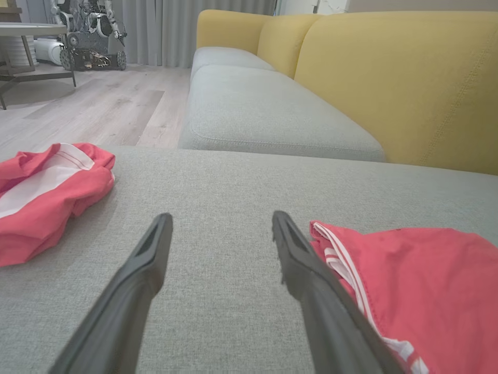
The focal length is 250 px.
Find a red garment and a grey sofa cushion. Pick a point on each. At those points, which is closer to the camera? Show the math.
Red garment: at (14, 201), depth ~ 23.0 cm
Grey sofa cushion: at (254, 113), depth ~ 71.1 cm
Compare the depths: 23.0 < 71.1
Answer: red garment
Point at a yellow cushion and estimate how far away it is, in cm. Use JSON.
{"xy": [436, 77], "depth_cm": 58.7}
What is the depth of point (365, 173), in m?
0.429
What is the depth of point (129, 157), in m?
0.422
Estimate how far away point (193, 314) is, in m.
0.203
